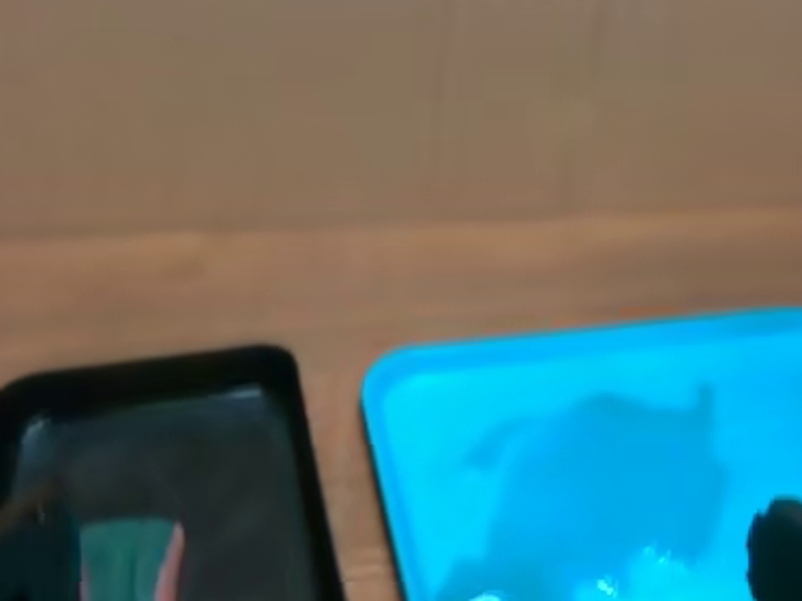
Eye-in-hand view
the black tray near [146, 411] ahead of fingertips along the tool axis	31.1 cm
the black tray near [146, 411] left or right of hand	left
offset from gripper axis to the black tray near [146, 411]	18.2 cm to the left, 21.1 cm down
